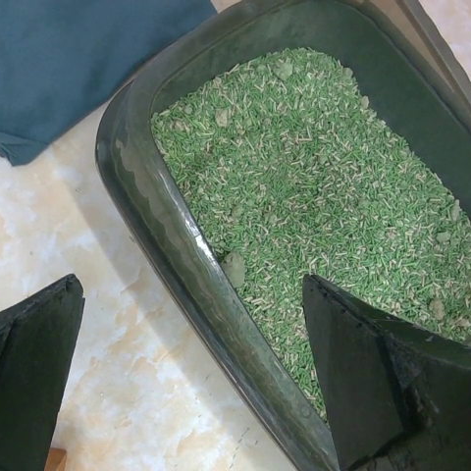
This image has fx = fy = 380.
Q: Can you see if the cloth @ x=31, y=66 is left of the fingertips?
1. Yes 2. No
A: 1
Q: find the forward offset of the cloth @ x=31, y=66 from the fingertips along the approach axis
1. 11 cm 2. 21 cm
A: 2
